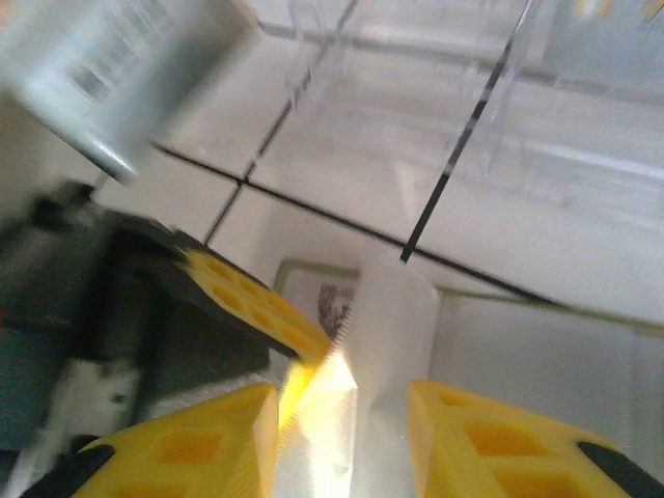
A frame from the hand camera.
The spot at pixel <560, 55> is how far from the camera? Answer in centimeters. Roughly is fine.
around 17 centimetres

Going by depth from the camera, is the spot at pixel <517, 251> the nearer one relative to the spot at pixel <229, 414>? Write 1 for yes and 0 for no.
0

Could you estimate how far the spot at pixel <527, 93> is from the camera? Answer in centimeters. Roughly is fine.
around 19 centimetres

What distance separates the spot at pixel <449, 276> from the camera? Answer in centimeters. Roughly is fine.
around 17 centimetres

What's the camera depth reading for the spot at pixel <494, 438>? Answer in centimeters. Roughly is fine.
around 7 centimetres

